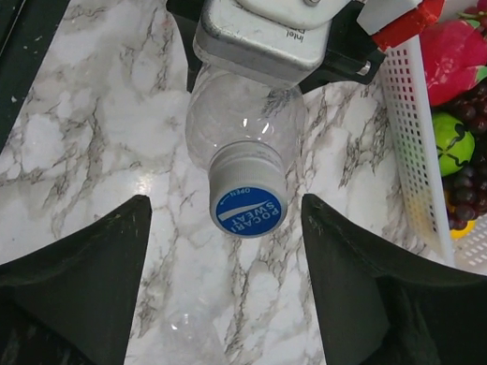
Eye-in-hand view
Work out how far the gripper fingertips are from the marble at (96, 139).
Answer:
27.6 cm in a straight line.
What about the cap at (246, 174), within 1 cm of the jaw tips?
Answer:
no
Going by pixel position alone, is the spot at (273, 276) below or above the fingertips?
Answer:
The spot at (273, 276) appears below the fingertips in the camera image.
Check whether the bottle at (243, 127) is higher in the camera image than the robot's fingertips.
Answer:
Yes.
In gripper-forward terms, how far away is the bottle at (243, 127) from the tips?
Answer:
Approximately 2.9 cm.
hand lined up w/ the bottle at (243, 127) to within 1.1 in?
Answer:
yes
